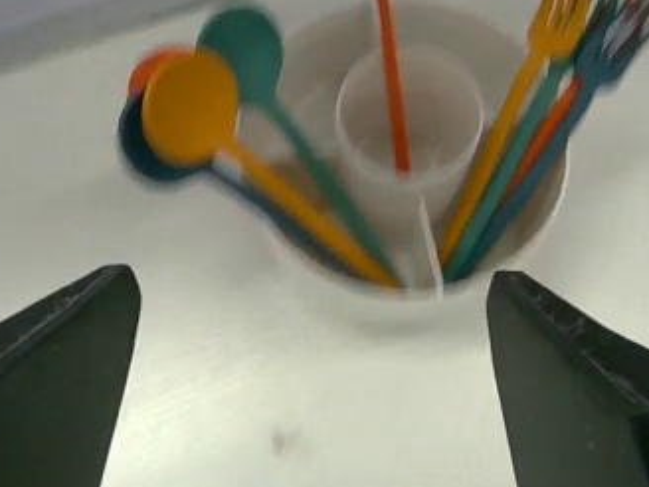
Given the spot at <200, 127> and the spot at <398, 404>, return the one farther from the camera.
The spot at <398, 404>.

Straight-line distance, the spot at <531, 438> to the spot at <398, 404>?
28.5 centimeters.

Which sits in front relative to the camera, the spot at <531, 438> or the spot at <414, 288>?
The spot at <531, 438>.

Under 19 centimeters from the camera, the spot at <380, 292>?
No.

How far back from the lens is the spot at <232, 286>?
41.8 centimeters.

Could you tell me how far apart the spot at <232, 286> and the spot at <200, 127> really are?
13.7 centimeters.

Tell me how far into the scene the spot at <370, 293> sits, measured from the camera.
41.0 centimeters.

